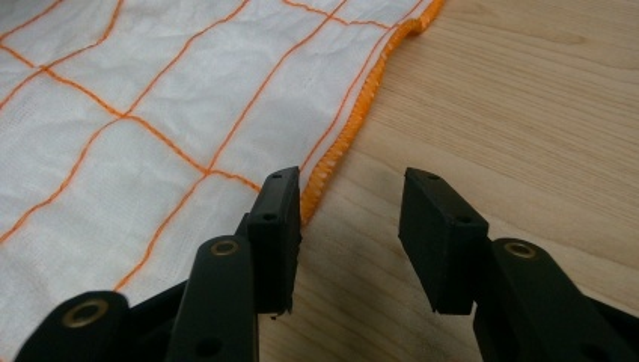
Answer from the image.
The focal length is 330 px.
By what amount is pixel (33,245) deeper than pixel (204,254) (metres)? ~0.045 m.
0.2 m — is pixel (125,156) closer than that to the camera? Yes.
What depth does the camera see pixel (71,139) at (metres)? ~0.130 m.
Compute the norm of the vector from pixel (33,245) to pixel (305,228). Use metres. ~0.093 m.
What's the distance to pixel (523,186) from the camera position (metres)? ~0.124 m.
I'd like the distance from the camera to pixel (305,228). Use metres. ~0.115 m.
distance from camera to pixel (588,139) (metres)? ~0.134 m.
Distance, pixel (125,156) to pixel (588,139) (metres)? ~0.186 m.
